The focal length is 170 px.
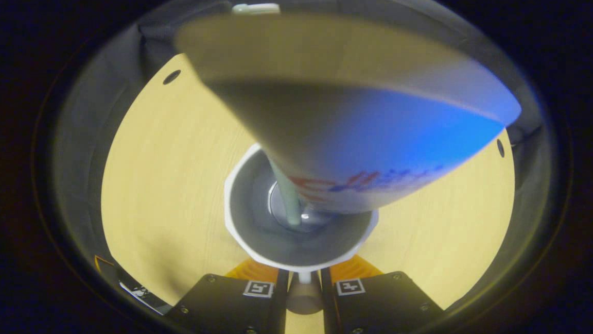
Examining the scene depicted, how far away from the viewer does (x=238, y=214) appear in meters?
0.09

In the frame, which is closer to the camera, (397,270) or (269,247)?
(269,247)

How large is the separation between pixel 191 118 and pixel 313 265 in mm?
281

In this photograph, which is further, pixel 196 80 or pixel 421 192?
pixel 196 80

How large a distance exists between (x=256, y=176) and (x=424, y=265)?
0.27m

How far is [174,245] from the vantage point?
177 millimetres

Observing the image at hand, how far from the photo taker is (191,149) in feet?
0.69

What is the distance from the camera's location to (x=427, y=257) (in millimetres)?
149

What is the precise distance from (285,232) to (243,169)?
0.218 feet

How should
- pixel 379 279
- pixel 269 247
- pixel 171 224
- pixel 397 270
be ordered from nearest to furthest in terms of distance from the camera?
pixel 379 279
pixel 269 247
pixel 397 270
pixel 171 224

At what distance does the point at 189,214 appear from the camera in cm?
18.8

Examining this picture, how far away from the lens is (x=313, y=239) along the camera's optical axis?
107 mm

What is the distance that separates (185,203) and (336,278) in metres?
0.22

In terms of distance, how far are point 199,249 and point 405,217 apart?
28.2 centimetres

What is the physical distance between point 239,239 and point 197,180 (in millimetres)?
165

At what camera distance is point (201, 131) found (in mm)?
216

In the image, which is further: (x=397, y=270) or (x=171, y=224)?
(x=171, y=224)

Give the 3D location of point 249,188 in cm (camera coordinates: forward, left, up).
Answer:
(10.2, 3.0, -1.6)

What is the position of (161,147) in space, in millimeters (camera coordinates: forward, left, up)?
(217, 236, 40)

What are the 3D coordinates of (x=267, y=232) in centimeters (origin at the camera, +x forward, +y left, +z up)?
(10.5, 2.0, -5.0)

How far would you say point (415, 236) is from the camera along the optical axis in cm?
16.2

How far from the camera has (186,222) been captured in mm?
185

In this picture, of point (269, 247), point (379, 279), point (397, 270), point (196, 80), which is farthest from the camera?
point (196, 80)
